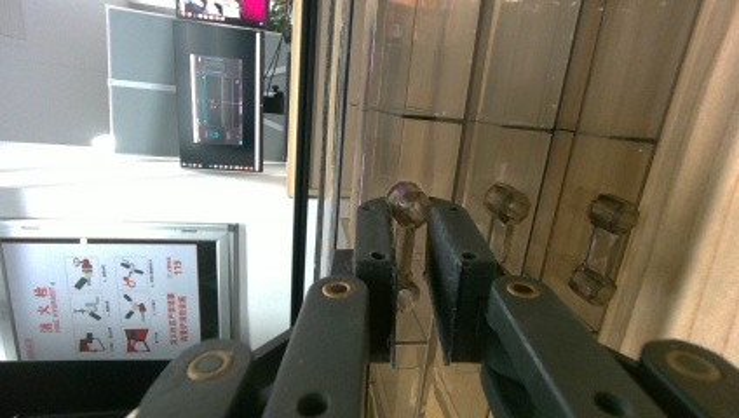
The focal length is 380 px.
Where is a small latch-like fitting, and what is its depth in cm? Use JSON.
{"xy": [612, 211], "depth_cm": 11.7}
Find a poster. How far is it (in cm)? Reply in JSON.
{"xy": [107, 302], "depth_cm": 142.2}
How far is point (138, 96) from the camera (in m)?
1.812
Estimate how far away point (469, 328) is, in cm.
7.8
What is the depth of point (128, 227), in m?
1.358
